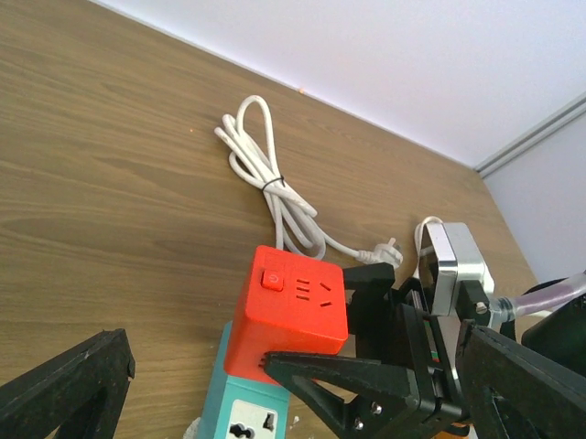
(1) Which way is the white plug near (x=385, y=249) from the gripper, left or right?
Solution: My answer: right.
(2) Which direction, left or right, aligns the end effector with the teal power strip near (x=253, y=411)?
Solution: Going by the photo, left.
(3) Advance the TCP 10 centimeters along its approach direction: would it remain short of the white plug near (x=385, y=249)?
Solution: Yes.
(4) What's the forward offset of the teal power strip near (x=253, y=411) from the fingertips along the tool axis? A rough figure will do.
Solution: 8 centimeters in the pointing direction.
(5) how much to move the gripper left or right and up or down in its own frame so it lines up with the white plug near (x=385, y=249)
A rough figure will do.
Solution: It's 11 centimeters to the right and 13 centimeters down in the gripper's frame.
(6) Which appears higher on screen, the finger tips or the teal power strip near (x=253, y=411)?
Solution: The finger tips are higher in the picture.
